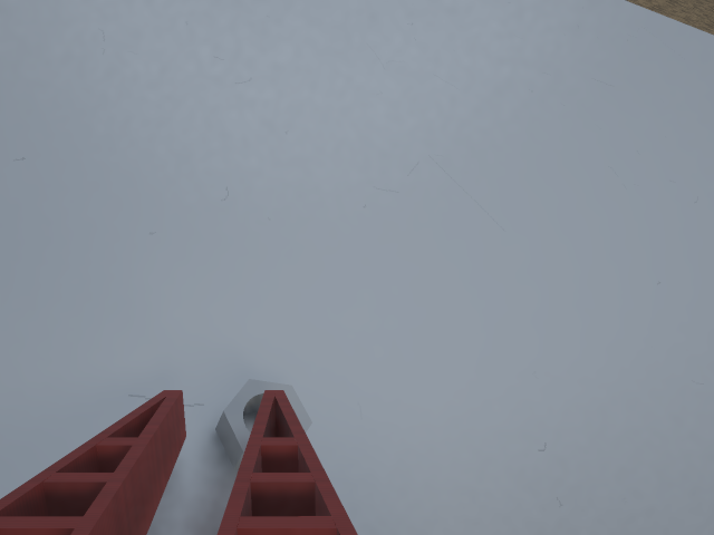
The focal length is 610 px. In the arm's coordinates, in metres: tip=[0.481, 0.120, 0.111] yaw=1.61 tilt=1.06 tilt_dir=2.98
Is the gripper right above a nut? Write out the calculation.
Nut: at (250, 401)
Spot straight below the gripper: (211, 443)
Offset right in the picture ≈ 0.007 m
Offset up in the picture ≈ 0.009 m
Picture right, in the arm's axes = (cos(yaw), sin(yaw)) = (cos(1.61), sin(1.61)) = (-0.039, 0.999)
Picture up, in the arm's axes = (-sin(yaw), cos(yaw)) = (-0.999, -0.039)
Move = offset right * picture right + offset up * picture up = 0.007 * (-0.039, 0.999) + 0.009 * (-0.999, -0.039) = (-0.009, 0.007) m
New position = tip + move = (0.481, 0.120) + (-0.009, 0.007) = (0.472, 0.127) m
Length of the move = sqrt((-0.009)^2 + 0.007^2) = 0.011 m
Lined up (within 0.02 m)? 0.011 < 0.02, so yes
